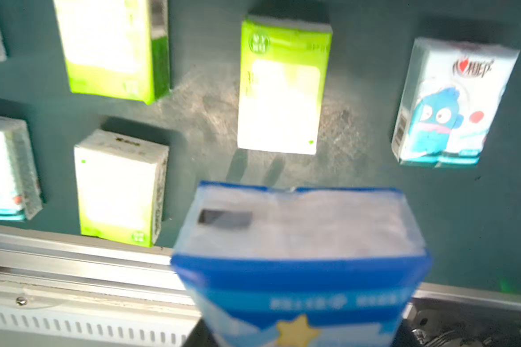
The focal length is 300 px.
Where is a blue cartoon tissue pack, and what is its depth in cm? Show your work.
Location: (305, 338)
Endpoints: (194, 301), (403, 309)
Size in the image = √((403 − 194)² + (309 − 301)²) = 209 px
Real size ≈ 4.2 cm
Depth = focal length × real size ÷ size in the image = 300 × 4.2 ÷ 209 = 6.0 cm
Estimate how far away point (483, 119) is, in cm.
18.8
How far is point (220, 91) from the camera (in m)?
0.207
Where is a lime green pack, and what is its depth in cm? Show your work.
Location: (285, 45)
Endpoints: (240, 81), (323, 90)
Size in the image = √((323 − 240)² + (90 − 81)²) = 83 px
Real size ≈ 5.0 cm
Depth = focal length × real size ÷ size in the image = 300 × 5.0 ÷ 83 = 18.1 cm
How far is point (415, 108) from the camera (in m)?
0.185
